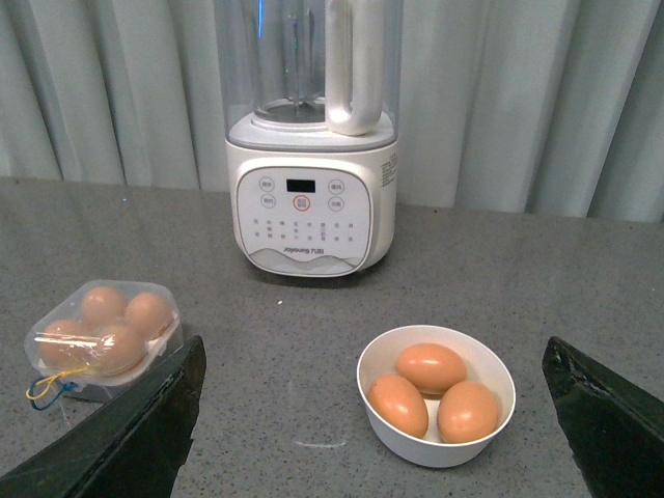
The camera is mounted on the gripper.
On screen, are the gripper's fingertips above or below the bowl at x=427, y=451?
above
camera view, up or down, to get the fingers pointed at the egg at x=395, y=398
down
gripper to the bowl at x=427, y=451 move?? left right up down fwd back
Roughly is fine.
right: 6 cm, down: 19 cm and forward: 10 cm
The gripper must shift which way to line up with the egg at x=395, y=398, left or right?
right
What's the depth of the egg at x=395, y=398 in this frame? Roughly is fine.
31 cm
